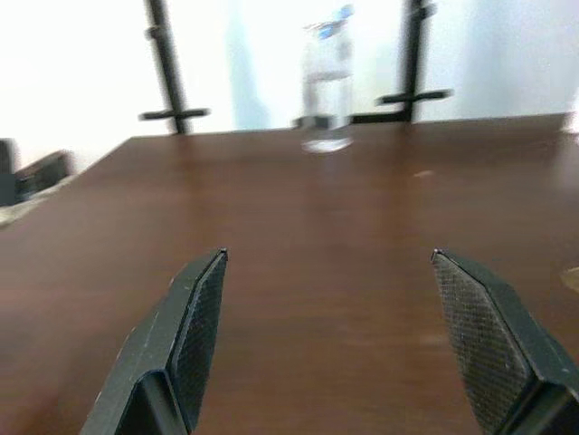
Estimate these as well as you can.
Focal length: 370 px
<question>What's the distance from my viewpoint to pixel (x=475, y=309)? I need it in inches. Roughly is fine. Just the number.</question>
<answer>3</answer>
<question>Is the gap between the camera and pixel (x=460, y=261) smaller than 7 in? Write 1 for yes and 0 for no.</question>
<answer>1</answer>
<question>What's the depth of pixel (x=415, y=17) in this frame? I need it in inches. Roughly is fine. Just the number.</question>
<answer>27</answer>
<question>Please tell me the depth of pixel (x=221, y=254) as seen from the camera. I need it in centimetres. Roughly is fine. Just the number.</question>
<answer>10</answer>
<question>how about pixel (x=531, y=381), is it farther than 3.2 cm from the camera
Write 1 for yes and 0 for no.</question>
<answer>1</answer>
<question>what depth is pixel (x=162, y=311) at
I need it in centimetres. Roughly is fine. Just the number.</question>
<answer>8</answer>
